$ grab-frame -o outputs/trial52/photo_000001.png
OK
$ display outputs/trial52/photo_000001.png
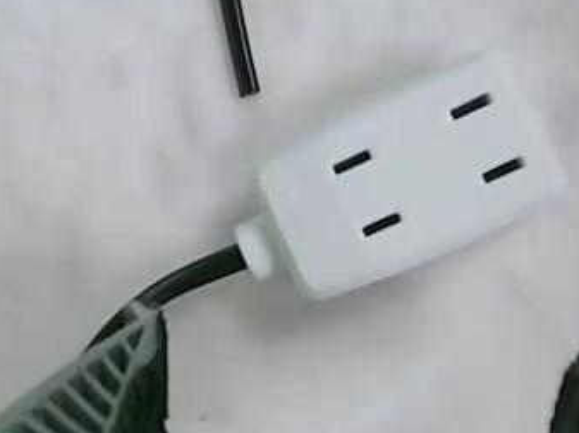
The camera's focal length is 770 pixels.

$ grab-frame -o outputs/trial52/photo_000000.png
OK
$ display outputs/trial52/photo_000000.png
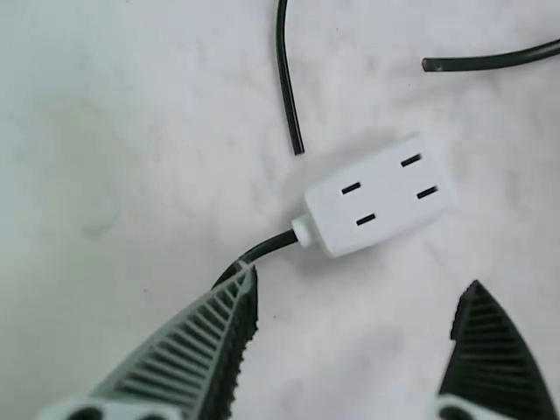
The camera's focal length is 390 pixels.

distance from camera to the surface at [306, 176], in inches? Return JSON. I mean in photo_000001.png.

{"estimate_in": 5.3}

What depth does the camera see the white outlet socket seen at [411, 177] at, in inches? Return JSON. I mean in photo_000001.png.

{"estimate_in": 5.3}

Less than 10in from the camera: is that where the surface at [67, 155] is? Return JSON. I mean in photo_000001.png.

{"estimate": true}

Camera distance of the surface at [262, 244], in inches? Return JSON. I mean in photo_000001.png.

{"estimate_in": 5.6}

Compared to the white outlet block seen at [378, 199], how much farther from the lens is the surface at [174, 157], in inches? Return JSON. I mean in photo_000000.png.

{"estimate_in": 1.3}

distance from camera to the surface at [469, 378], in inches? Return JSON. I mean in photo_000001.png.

{"estimate_in": 5.9}

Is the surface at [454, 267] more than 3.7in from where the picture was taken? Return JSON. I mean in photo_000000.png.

{"estimate": true}

